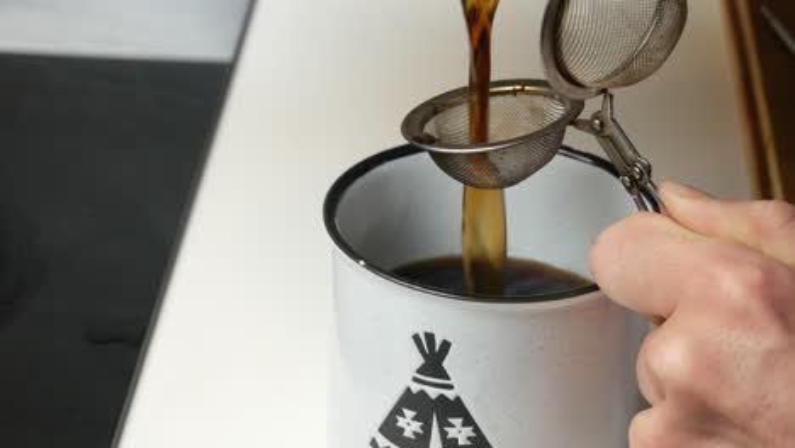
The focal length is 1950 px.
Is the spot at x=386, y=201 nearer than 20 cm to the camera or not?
no

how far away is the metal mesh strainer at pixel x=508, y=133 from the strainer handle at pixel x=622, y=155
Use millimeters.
approximately 43 mm

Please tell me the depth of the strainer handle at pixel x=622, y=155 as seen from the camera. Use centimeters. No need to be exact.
approximately 48 cm

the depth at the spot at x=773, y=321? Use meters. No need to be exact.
approximately 0.40 m

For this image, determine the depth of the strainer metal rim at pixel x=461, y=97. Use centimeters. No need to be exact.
approximately 51 cm

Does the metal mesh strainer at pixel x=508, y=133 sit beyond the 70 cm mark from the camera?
no

